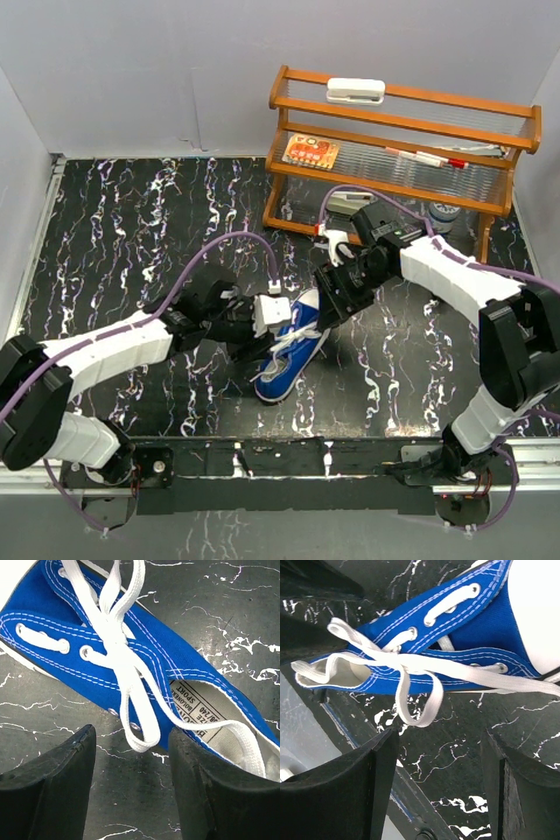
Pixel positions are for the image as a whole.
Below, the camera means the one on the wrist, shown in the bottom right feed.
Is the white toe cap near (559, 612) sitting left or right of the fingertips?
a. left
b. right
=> b
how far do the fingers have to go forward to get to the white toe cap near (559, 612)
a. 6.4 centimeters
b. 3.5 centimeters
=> b
